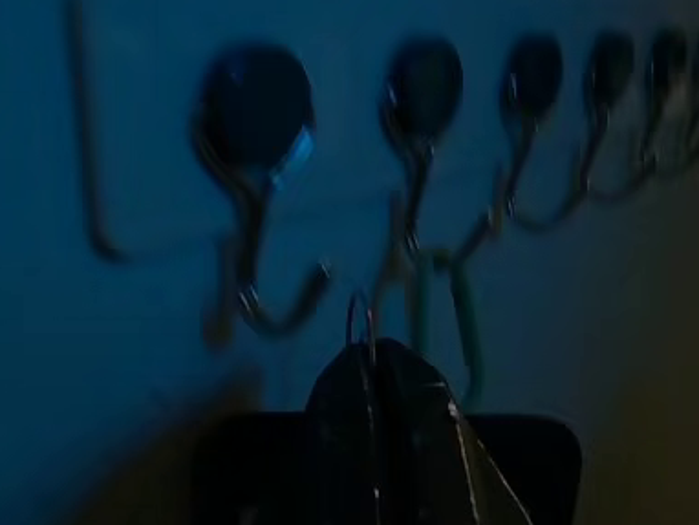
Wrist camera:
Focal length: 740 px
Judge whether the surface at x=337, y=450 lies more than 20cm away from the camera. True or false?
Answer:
False.
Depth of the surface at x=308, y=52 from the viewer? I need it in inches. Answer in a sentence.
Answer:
In this image, the depth of the surface at x=308, y=52 is roughly 4.8in.
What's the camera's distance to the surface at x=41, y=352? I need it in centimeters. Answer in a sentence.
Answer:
The range from the camera to the surface at x=41, y=352 is 10.0cm.
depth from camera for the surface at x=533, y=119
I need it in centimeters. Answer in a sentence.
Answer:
The surface at x=533, y=119 sits 18.3cm from the camera.
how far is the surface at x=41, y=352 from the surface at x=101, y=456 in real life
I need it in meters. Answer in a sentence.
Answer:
A straight line from the surface at x=101, y=456 to the surface at x=41, y=352 would be 0.022m long.
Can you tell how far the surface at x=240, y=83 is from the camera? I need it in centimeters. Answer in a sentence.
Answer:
From where the picture was taken, the surface at x=240, y=83 is about 11.3cm away.
